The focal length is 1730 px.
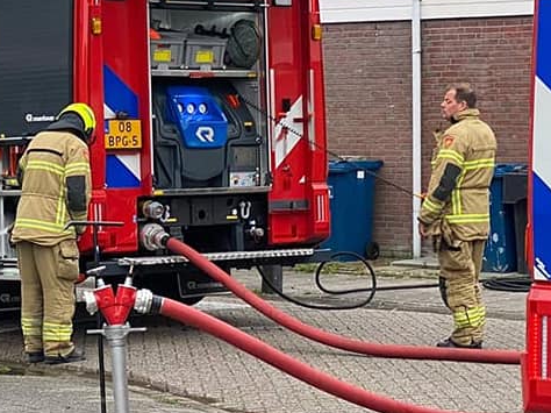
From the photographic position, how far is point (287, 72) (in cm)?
1336

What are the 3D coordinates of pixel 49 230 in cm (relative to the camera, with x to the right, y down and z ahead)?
(-149, 16, 1141)

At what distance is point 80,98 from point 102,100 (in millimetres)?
193

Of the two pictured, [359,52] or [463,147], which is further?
[359,52]

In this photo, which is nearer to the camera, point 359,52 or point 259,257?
point 259,257

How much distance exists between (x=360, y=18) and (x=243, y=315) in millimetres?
6279

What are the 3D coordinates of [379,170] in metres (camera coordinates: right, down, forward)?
(1.18, -0.41, 19.54)

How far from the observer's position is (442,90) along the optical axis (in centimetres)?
1902

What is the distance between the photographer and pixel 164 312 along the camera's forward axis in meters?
8.78

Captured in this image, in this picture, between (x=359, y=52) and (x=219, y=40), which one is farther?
(x=359, y=52)

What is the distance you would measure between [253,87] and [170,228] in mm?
1372

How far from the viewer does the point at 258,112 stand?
13.3 metres

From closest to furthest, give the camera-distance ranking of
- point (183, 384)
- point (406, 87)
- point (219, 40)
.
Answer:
point (183, 384)
point (219, 40)
point (406, 87)

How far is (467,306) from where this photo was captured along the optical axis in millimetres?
11813

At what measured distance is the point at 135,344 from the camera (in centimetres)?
1275

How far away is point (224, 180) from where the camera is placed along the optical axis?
13.1m

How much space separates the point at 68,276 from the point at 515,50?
27.1 ft

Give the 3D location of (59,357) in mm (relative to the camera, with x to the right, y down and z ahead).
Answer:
(-1472, 1030, 11836)

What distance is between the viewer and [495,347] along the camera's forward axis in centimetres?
1253

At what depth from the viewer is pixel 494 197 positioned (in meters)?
17.4

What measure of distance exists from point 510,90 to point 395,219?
81.0 inches

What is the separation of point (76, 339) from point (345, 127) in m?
7.31

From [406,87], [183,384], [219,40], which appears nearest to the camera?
[183,384]
